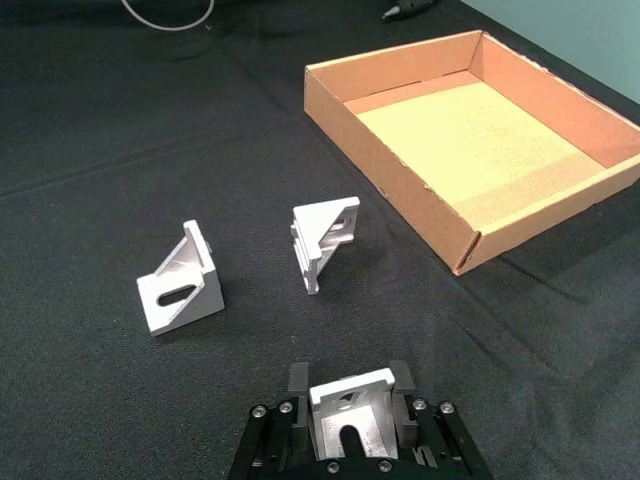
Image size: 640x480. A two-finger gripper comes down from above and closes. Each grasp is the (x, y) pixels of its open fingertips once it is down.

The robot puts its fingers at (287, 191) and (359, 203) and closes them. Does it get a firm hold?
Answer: No

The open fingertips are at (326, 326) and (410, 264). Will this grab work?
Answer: No

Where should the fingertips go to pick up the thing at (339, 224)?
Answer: [[271, 243], [352, 257]]

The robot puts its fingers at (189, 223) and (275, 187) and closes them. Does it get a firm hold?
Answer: No

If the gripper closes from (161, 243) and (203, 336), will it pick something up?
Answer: Yes

